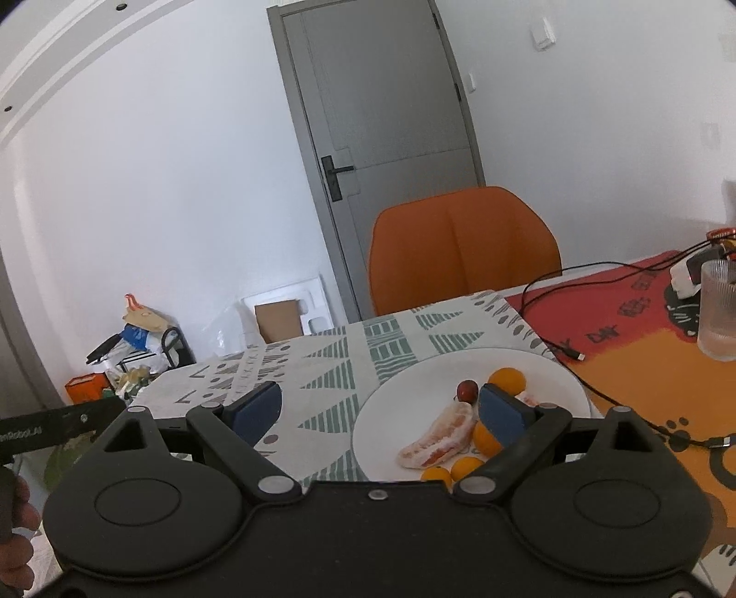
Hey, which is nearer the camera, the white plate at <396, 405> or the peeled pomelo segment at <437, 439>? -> the peeled pomelo segment
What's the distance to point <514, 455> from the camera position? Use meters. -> 0.065 m
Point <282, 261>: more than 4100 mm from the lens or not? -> nope
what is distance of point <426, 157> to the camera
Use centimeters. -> 163.2 cm
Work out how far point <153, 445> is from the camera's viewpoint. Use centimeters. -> 6.2 cm
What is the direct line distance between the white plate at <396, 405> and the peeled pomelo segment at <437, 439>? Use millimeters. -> 67 mm
